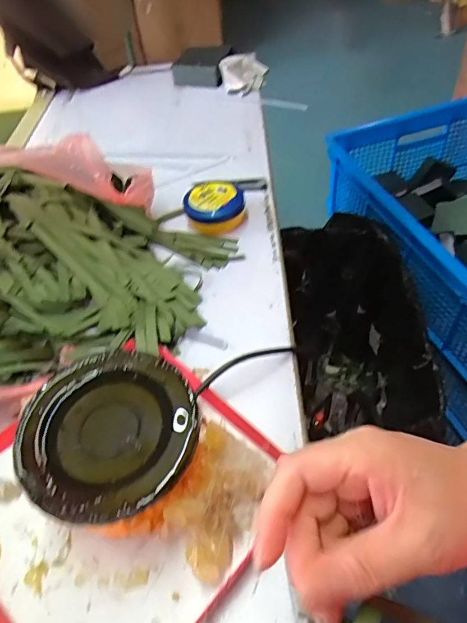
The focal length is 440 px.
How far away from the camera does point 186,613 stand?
0.275m

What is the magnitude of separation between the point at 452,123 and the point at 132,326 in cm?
112.2

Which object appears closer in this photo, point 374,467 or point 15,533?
point 374,467

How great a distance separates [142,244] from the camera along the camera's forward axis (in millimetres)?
508

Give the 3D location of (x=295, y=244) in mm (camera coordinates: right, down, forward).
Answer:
(139, -151, 995)

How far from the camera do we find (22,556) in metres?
0.304

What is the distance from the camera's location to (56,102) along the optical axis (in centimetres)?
85.5

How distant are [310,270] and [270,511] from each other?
0.860 m

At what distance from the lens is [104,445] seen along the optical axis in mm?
282

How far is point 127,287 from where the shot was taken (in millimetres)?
464

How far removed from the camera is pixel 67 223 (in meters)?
0.497

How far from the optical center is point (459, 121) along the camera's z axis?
3.836 feet

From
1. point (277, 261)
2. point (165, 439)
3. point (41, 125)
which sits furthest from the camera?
point (41, 125)

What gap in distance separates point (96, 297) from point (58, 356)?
75 millimetres

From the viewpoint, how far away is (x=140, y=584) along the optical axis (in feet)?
0.957

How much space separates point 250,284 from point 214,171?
22.0 centimetres

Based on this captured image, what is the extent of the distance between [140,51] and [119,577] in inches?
108.50

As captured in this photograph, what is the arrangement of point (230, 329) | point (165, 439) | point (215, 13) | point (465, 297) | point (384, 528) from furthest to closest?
point (215, 13) → point (465, 297) → point (230, 329) → point (165, 439) → point (384, 528)

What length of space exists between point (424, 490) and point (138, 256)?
14.64 inches

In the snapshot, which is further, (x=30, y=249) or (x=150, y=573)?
(x=30, y=249)

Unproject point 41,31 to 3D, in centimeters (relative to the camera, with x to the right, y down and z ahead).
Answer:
(-33.1, -48.1, 76.2)

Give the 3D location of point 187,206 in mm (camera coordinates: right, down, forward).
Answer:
(-55, -124, 522)
